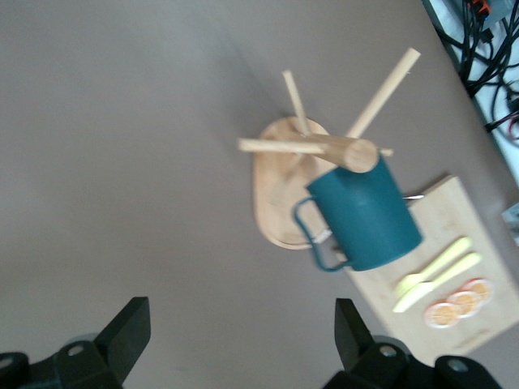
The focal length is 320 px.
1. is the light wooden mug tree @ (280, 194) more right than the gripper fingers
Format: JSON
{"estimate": true}
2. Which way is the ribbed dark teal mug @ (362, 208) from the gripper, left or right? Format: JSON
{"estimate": "right"}
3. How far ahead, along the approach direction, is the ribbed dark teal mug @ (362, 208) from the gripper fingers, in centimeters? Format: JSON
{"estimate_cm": 11}
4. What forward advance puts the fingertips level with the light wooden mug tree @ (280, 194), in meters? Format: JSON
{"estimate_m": 0.35}
